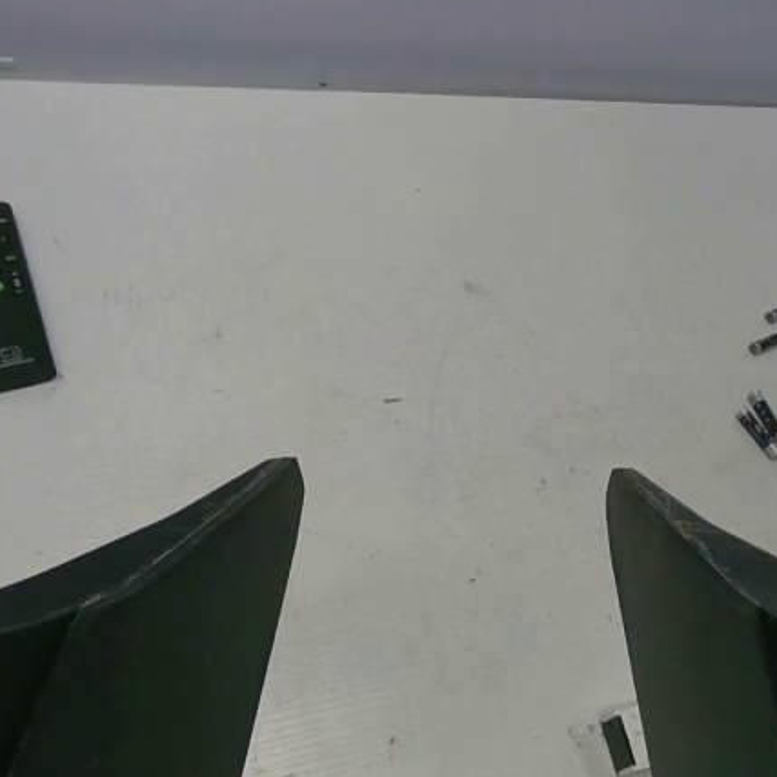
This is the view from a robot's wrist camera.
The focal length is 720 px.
Query: How much lateral travel brings the tool tip in line with the remote control at (2, 317)?
a. 28.8 cm right
b. 28.8 cm left
Result: b
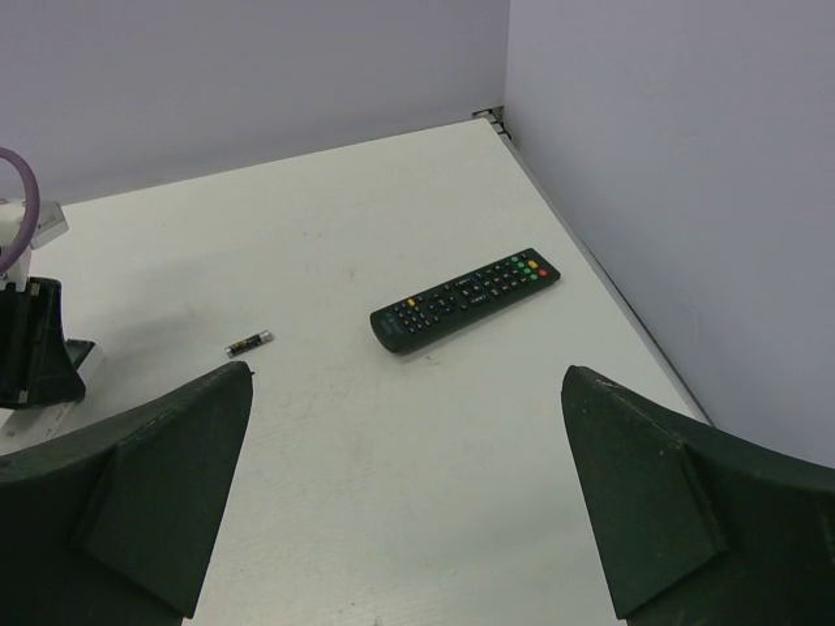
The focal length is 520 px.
Query: How much lateral travel brings the tool tip in line with the black remote at (439, 312)?
a. 2.4 cm left
b. 2.4 cm right
Result: b
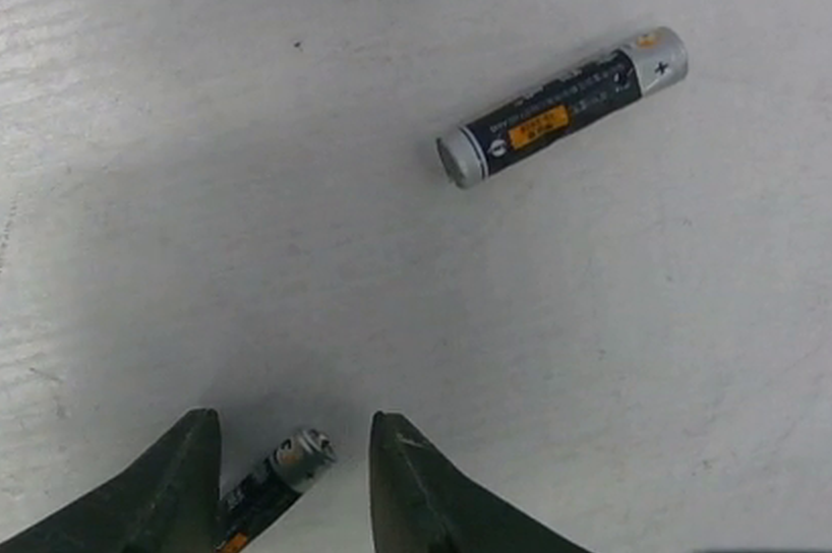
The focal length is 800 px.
Query: How much lateral travel brings the tool tip in line with the small battery at (647, 64)?
a. 5.8 cm right
b. 5.8 cm left
Result: a
